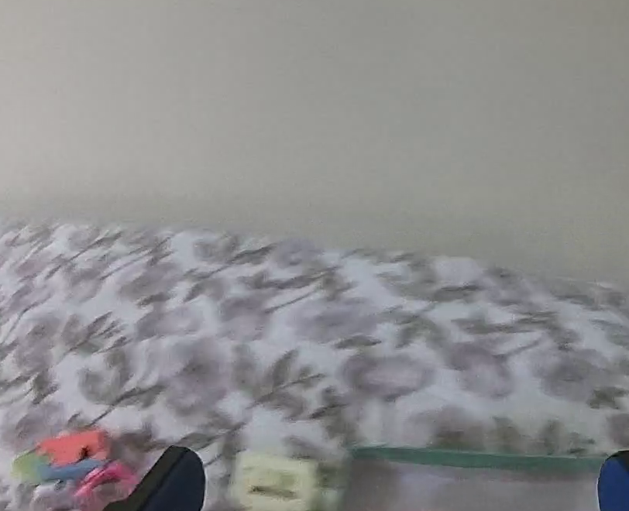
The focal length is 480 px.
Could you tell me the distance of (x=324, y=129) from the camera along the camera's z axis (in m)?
0.47

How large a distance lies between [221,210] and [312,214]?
0.377 feet

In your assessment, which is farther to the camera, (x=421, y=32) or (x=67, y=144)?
(x=67, y=144)

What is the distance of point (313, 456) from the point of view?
318 millimetres

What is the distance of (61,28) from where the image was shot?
48.7 centimetres

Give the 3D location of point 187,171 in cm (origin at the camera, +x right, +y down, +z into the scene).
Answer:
(-15.0, -10.0, 54.3)

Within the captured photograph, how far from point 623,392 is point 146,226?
1.833ft

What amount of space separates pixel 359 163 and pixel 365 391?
22.8cm

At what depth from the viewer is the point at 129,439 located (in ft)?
1.12

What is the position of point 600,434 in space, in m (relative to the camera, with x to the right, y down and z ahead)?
(0.214, 0.133, 0.294)

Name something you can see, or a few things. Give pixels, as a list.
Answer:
- clear green-rimmed tray [466,457]

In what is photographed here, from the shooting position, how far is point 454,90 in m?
0.40

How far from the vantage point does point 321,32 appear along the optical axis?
0.41 m

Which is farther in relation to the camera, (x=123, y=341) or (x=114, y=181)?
(x=114, y=181)

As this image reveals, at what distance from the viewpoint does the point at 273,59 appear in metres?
0.44

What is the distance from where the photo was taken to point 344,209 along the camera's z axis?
50.4 cm

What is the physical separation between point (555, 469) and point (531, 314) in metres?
0.17

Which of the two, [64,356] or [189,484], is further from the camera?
[64,356]
